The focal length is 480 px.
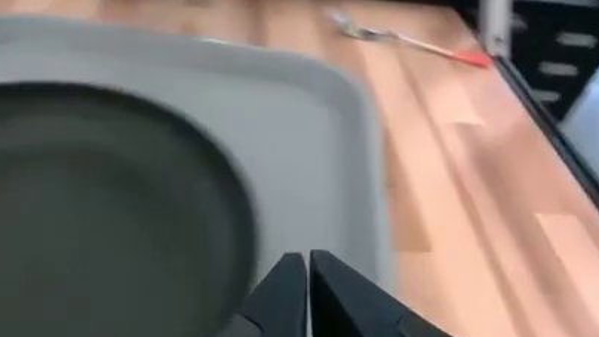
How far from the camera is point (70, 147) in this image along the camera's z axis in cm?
30.2

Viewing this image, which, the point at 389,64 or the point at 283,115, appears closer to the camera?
the point at 283,115

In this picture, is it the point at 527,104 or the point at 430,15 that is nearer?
the point at 527,104

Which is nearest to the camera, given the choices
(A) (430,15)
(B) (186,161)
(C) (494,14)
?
(B) (186,161)

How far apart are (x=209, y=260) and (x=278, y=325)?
210 mm

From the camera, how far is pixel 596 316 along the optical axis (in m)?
0.31

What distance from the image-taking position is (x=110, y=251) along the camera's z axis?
26.6 centimetres

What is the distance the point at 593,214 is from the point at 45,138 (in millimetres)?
399

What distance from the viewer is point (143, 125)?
1.031ft

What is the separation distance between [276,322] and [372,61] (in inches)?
18.68

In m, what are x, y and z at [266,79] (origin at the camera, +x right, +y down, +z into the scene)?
(-0.032, -0.082, 0.449)

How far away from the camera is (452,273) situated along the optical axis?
313mm

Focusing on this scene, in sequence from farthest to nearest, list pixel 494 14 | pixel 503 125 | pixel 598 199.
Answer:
pixel 494 14
pixel 503 125
pixel 598 199

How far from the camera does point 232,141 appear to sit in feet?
1.22

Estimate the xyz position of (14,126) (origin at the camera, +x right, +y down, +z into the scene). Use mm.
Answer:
(-181, -27, 292)

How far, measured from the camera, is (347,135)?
1.329ft

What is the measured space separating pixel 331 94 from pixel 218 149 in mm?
183

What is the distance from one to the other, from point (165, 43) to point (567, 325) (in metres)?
0.39

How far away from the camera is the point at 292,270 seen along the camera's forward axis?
0.302ft

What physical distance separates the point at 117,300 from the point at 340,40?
39.0 cm

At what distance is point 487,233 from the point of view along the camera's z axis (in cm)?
34.8

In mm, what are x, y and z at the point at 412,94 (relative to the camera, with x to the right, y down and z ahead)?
(109, -71, 479)
